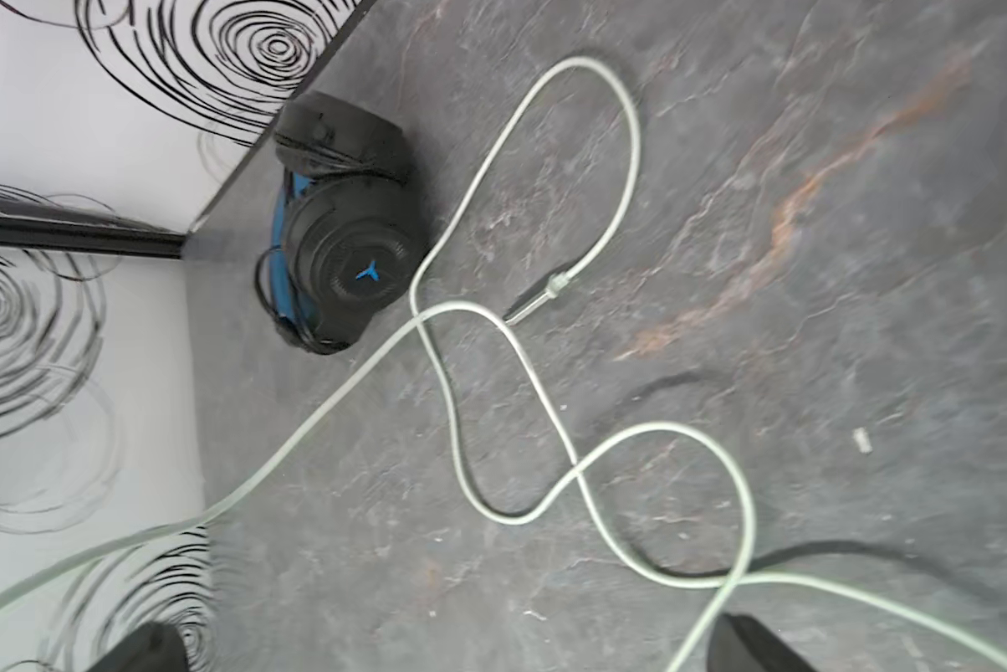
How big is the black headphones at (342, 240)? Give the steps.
True size ≈ 17.2 cm
Edges: (328, 352), (360, 108)
Size in pixels = √((360 − 328)² + (352 − 108)²) = 246 px
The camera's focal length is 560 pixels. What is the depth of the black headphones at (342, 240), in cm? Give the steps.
Distance = focal length × true size / size in pixels = 560 × 17.2 / 246 = 39.2 cm
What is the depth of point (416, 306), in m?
0.425
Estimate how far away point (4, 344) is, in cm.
73.5
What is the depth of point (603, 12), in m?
0.310
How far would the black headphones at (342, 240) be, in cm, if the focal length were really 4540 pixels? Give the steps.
Distance = focal length × true size / size in pixels = 4540 × 17.2 / 246 = 317.4 cm
